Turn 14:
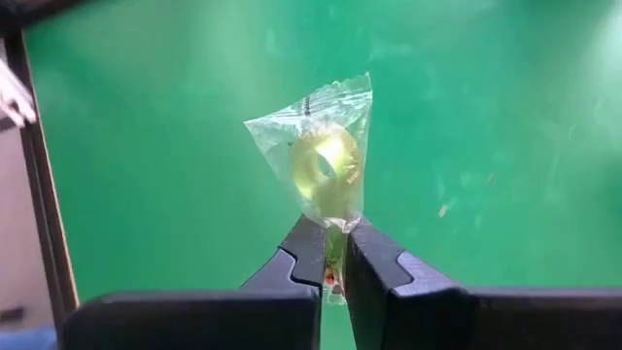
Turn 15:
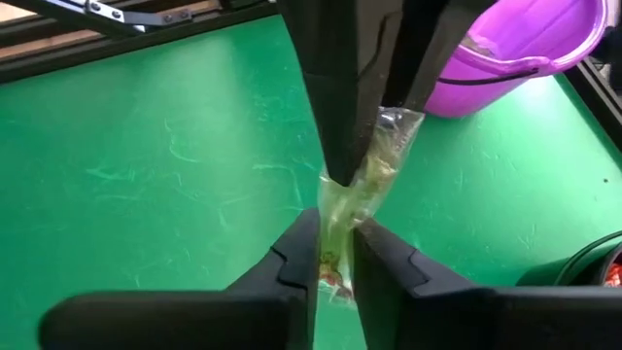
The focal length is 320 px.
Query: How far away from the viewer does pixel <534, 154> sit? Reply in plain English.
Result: The estimated depth of pixel <534, 154> from the camera is 36.1 cm.
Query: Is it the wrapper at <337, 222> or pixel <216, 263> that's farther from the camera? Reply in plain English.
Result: In this photo, of the wrapper at <337, 222> and pixel <216, 263>, the more distant one is pixel <216, 263>.
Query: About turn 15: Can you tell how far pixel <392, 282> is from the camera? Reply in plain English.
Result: Pixel <392, 282> sits 6.4 cm from the camera.
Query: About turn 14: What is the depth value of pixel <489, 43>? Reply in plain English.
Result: Along the camera's viewing axis, pixel <489, 43> is 27.1 cm out.
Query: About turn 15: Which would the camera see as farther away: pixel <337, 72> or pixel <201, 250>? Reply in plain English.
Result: Between pixel <337, 72> and pixel <201, 250>, the one lying at greater depth is pixel <201, 250>.
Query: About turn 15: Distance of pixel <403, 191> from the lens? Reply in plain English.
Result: The distance between the camera and pixel <403, 191> comes out to 34.2 cm.
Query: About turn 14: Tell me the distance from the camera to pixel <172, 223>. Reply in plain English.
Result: The z-distance from the camera to pixel <172, 223> is 26.2 cm.
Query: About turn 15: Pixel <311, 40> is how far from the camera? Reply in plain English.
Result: The photo places pixel <311, 40> at a depth of 8.7 cm.
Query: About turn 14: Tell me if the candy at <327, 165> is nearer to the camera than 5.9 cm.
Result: No.
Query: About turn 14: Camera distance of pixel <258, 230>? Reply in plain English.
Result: Pixel <258, 230> appears at a camera distance of 25.3 cm.
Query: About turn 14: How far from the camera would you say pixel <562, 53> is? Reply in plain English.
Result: Looking through the camera, pixel <562, 53> is about 26.2 cm away.
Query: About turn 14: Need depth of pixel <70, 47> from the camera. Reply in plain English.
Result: Pixel <70, 47> appears at a camera distance of 32.1 cm.
